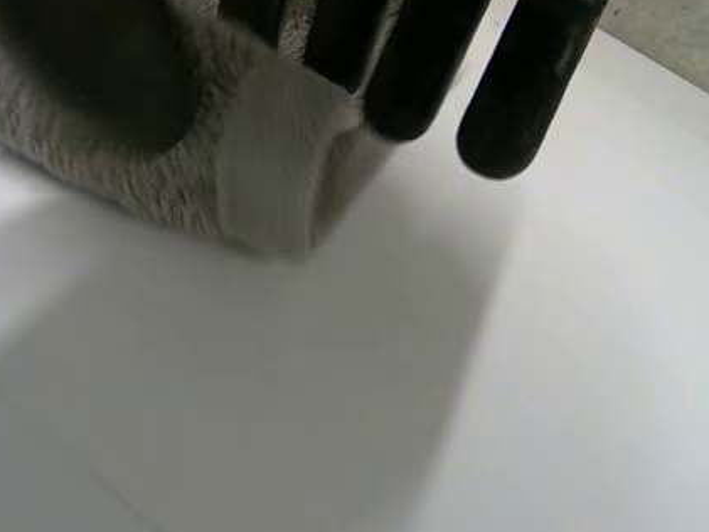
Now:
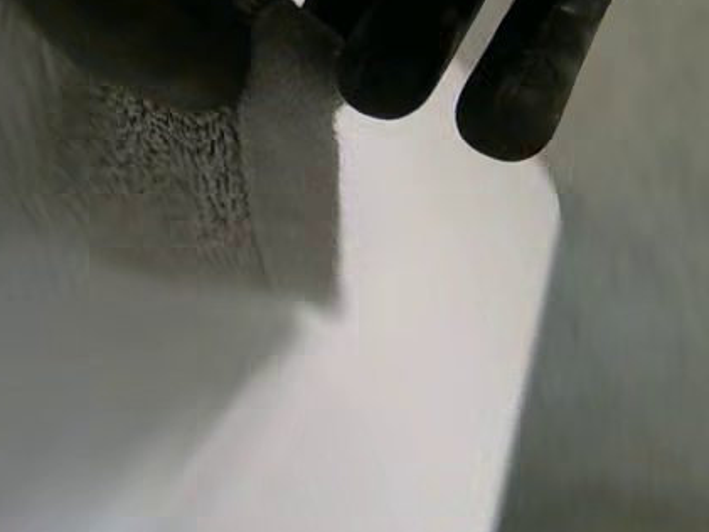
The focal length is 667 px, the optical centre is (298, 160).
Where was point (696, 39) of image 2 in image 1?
out of view
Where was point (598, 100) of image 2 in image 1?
out of view
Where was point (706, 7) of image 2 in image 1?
out of view
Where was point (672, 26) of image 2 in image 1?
out of view
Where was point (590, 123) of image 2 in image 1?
out of view
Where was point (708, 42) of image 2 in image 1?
out of view
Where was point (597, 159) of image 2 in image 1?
out of view
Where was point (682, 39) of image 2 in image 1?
out of view
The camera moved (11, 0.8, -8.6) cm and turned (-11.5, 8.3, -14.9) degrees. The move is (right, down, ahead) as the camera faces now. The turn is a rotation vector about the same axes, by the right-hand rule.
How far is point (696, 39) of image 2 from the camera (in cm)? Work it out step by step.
Same point in image 1: out of view, so can't triangulate
Depth by eye ≈ 54.3 cm
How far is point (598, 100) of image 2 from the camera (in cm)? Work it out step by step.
Same point in image 1: out of view, so can't triangulate
Depth by eye ≈ 60.1 cm
